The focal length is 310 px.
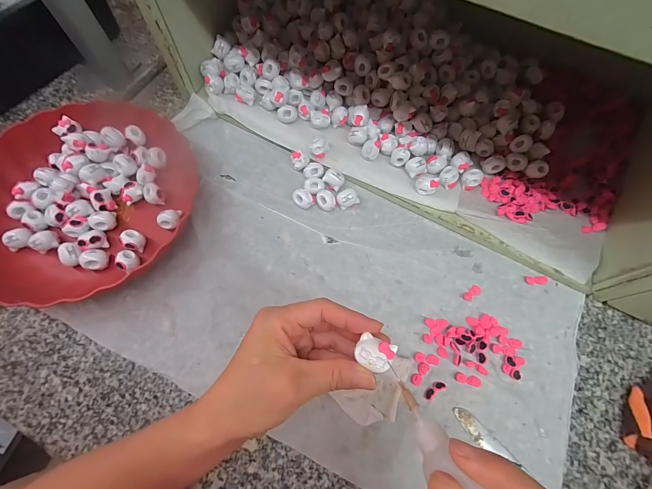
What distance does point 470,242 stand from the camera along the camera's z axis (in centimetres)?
37.0

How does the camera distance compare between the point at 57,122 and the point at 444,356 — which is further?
the point at 57,122

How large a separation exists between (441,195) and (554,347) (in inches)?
8.11

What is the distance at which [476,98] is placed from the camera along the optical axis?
39.9 cm

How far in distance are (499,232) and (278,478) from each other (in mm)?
345

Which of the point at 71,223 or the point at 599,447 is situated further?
the point at 71,223

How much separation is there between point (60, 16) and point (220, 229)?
30.8cm

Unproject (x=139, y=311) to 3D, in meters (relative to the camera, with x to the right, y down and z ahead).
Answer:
(-0.201, 0.072, 0.330)

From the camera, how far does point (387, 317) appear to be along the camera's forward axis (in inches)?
13.16

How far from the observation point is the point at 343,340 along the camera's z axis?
0.756ft

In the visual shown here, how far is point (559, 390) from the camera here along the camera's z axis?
0.314 meters

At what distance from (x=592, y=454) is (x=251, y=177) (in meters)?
0.467

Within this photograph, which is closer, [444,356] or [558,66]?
[444,356]

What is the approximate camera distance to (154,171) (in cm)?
38.3

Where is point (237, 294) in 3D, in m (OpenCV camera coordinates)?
(-0.097, 0.054, 0.335)

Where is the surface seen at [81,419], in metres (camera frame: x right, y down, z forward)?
(-0.232, 0.167, 0.291)

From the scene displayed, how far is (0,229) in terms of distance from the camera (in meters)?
0.342

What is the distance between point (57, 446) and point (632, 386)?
0.564 meters

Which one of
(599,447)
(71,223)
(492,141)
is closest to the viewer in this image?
(599,447)

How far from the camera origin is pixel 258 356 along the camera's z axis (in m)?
0.195

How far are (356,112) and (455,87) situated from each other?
137mm

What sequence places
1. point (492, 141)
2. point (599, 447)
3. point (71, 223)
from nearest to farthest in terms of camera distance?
point (599, 447)
point (71, 223)
point (492, 141)

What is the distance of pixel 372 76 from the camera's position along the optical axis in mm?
398
